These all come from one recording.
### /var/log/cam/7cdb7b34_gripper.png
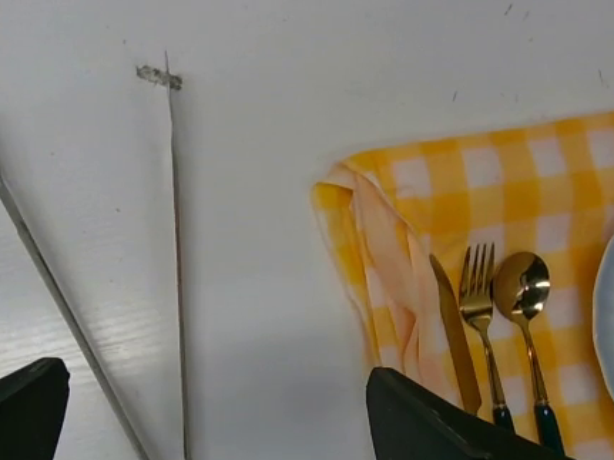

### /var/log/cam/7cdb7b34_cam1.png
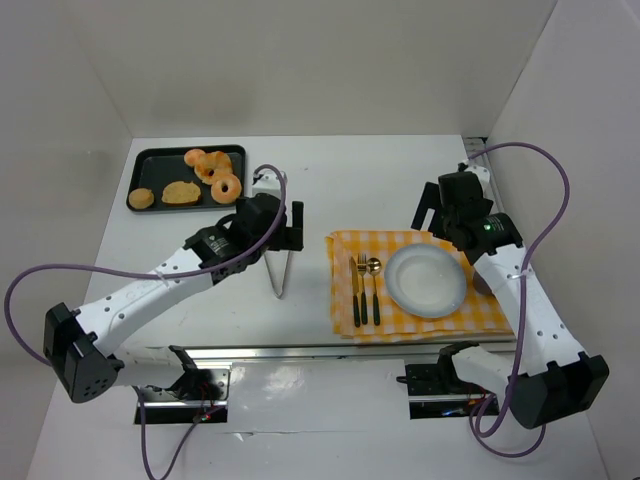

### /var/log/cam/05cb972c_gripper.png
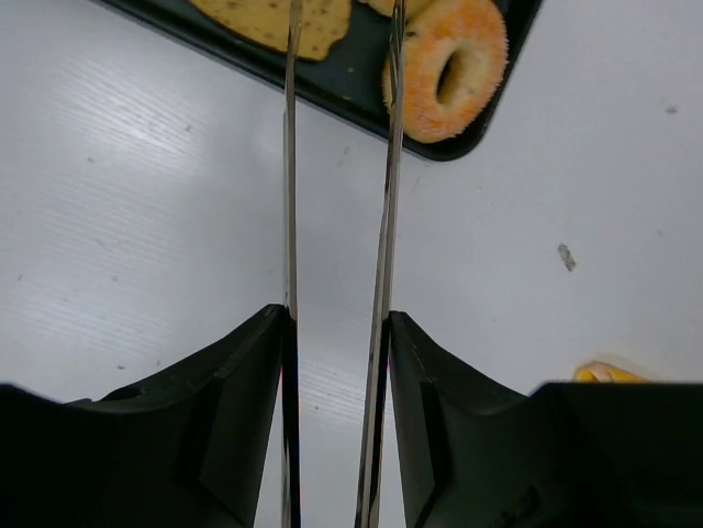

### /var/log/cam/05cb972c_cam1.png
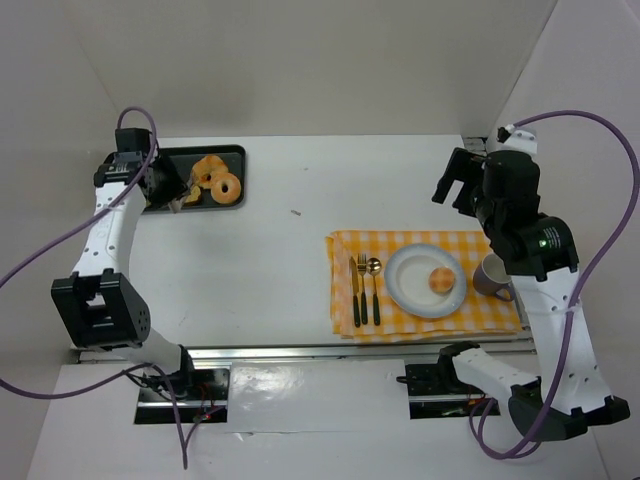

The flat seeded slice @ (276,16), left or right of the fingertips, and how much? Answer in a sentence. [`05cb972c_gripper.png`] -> Relative to the jaws, the side-to-side position of the flat seeded slice @ (276,16) is 4.3 cm left.
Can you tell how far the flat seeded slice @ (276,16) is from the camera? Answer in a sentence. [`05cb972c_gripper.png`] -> The flat seeded slice @ (276,16) has a depth from the camera of 26.6 cm.
